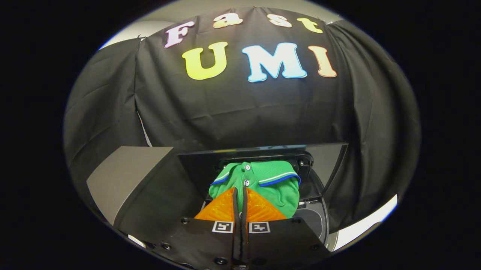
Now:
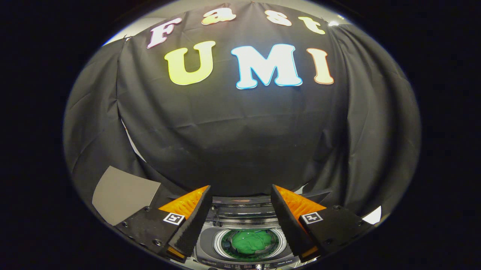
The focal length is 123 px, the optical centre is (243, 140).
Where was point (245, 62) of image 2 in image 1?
[255, 59]
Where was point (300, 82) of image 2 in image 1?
[305, 74]
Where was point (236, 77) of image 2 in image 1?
[247, 72]
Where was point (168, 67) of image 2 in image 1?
[186, 64]
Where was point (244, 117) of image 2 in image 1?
[256, 107]
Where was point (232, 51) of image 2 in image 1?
[243, 50]
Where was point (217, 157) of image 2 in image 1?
[230, 148]
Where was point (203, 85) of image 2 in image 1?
[218, 79]
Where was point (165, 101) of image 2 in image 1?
[182, 94]
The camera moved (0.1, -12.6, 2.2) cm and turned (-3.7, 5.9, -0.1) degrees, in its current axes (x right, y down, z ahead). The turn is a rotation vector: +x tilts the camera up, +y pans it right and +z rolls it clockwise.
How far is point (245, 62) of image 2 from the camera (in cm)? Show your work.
Same point in image 1: (255, 59)
Lens distortion: too large to triangulate
Estimated depth ≈ 53.5 cm
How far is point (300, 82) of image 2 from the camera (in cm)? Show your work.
Same point in image 1: (305, 74)
Lens distortion: too large to triangulate
Estimated depth ≈ 56.3 cm
